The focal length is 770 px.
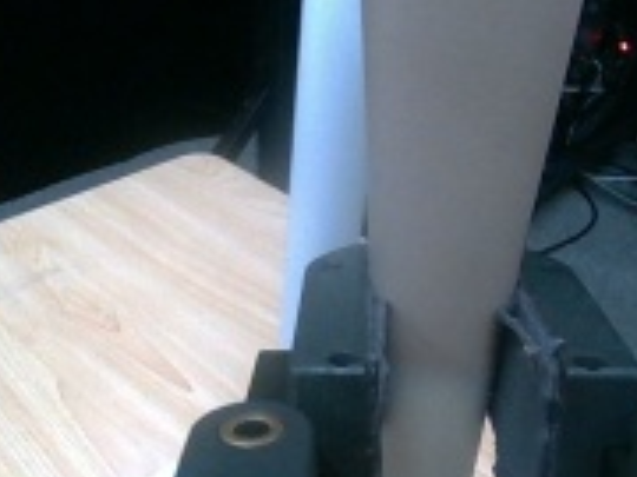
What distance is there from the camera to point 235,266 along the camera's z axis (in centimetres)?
55.4

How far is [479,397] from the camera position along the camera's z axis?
9.4cm

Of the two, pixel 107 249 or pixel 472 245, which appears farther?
pixel 107 249

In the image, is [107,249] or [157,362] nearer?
[157,362]

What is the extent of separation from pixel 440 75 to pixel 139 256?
1.666ft

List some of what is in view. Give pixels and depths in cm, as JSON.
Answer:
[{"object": "pale wooden handle", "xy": [458, 174], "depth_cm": 7.7}]

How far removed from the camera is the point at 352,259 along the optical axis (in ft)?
0.330

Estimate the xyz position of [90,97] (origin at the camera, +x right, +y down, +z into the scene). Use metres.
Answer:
(-0.414, -0.257, 1.442)

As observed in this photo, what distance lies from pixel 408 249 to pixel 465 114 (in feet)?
0.055

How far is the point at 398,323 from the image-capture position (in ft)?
0.291

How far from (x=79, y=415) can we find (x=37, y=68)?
1.062 metres

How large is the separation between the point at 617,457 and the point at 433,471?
3.1cm

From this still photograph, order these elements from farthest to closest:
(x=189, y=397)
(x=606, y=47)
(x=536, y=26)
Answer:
1. (x=606, y=47)
2. (x=189, y=397)
3. (x=536, y=26)

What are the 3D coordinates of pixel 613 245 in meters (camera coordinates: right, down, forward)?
(0.694, 0.017, 1.772)

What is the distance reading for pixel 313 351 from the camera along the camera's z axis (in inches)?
3.10

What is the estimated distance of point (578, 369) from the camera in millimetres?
74

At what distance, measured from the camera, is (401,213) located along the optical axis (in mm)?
81

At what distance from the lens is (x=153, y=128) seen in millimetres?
1563
